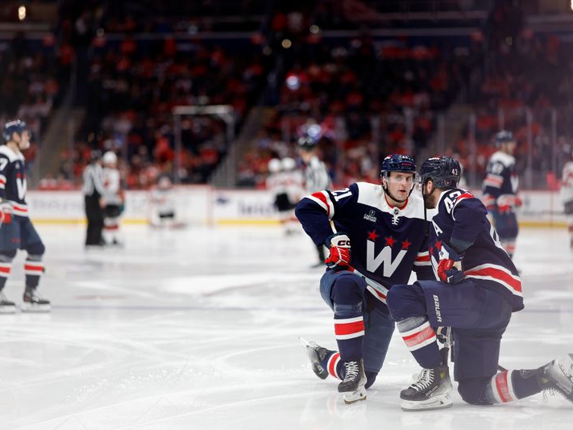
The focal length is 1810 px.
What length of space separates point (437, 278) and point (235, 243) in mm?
19052

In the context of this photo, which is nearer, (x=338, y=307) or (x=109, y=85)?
(x=338, y=307)

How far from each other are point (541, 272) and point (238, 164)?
1824 cm

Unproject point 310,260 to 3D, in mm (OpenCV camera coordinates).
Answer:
(297, 554, 22173)

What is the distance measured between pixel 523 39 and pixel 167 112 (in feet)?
28.8

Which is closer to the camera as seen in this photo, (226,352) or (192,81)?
(226,352)

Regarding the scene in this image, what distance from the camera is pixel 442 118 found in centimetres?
3423

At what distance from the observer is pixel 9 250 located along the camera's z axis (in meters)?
12.9

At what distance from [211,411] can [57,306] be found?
667cm

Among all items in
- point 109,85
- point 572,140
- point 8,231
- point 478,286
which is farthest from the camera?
point 109,85

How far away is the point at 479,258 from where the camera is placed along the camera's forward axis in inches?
301

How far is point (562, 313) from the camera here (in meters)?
13.1

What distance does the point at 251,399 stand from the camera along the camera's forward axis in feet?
26.2

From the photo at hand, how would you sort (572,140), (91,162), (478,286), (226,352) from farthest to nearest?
(572,140) → (91,162) → (226,352) → (478,286)

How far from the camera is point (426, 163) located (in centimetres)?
786

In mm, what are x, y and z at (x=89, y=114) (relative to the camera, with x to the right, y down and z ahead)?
(-4647, -2352, 42483)

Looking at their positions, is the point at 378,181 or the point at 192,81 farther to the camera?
the point at 192,81

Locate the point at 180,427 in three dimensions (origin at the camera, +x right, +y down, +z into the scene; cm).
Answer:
(-41, 83, 701)

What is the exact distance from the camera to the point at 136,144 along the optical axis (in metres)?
39.0

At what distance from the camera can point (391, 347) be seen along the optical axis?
10518 millimetres

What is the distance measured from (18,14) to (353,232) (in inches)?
1473

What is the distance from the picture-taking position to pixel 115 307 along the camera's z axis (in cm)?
1403

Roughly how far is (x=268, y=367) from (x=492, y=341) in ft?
6.82
